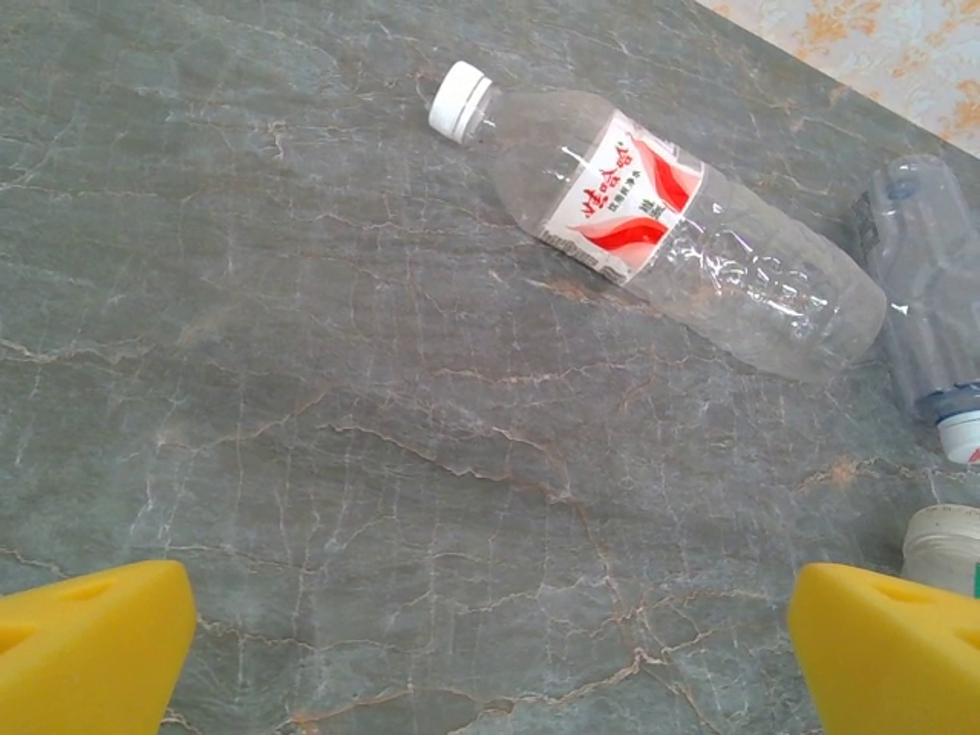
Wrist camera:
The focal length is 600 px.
**Question:** From the wrist cam's point of view, where is the white-capped bottle @ (x=587, y=182) relative to the gripper's aim, horizontally and vertically? Use millimetres. Positive means right and down.
**Answer:** [40, -32]

**Question:** From the wrist cam's point of view, where is the red-and-white label @ (x=631, y=195) relative to the gripper's aim, horizontally and vertically? Use millimetres. Use signs: + is right and down.
**Answer:** [58, -28]

**Question:** how far forward along the approach axis is the red-and-white label @ (x=631, y=195) relative to the finger tips
Use millimetres.
**Answer:** 191

